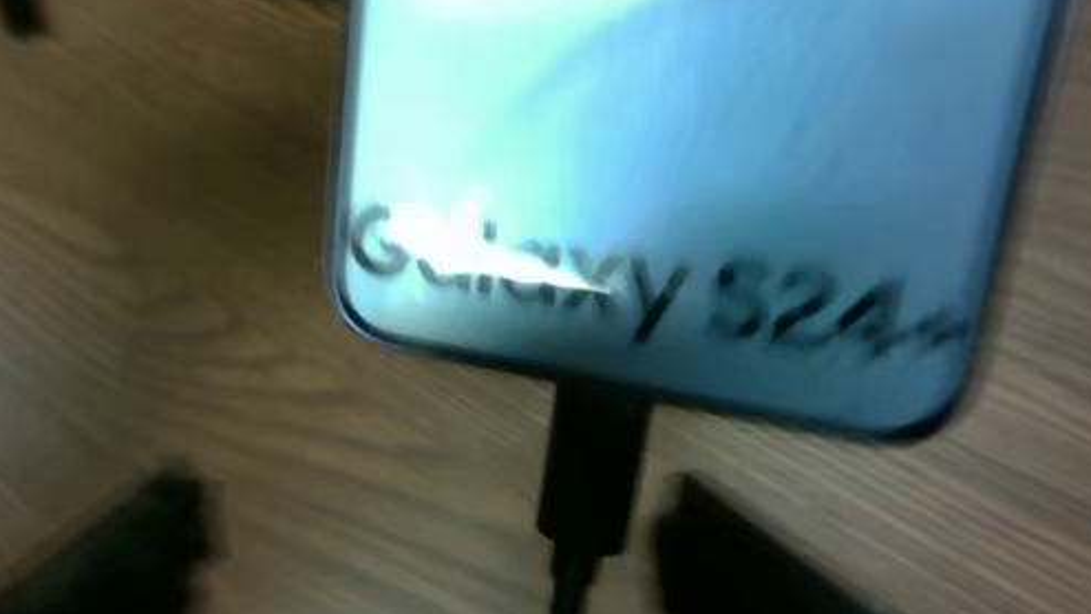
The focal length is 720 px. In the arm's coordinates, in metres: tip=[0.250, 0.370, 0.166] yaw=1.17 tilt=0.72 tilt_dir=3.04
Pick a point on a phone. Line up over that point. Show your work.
Phone: at (703, 47)
Going straight down, the gripper lands at: (571, 458)
Error right in the image ≈ 0.034 m
Error up in the image ≈ 0.048 m
Image right, in the arm's axes = (cos(yaw), sin(yaw)) = (cos(1.17), sin(1.17)) = (0.390, 0.921)
Image up, in the arm's axes = (-sin(yaw), cos(yaw)) = (-0.921, 0.390)
Move = error right * image right + error up * image up = 0.034 * (0.390, 0.921) + 0.048 * (-0.921, 0.390) = (-0.031, 0.050) m
Goal = tip + move = (0.250, 0.370) + (-0.031, 0.050) = (0.219, 0.420) m
Length of the move = sqrt((-0.031)^2 + 0.050^2) = 0.059 m
Lined up to begin with (within 0.02 m)? 0.059 >= 0.02, so no
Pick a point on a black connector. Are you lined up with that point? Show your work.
Black connector: at (606, 447)
Going straight down, the gripper lands at: (571, 458)
Error right in the image ≈ 0.021 m
Error up in the image ≈ 0.008 m
Image right, in the arm's axes = (cos(yaw), sin(yaw)) = (cos(1.17), sin(1.17)) = (0.390, 0.921)
Image up, in the arm's axes = (-sin(yaw), cos(yaw)) = (-0.921, 0.390)
Move = error right * image right + error up * image up = 0.021 * (0.390, 0.921) + 0.008 * (-0.921, 0.390) = (0.001, 0.022) m
Goal = tip + move = (0.250, 0.370) + (0.001, 0.022) = (0.251, 0.392) m
Length of the move = sqrt(0.001^2 + 0.022^2) = 0.022 m
Lined up (within 0.02 m)? 0.022 >= 0.02, so no
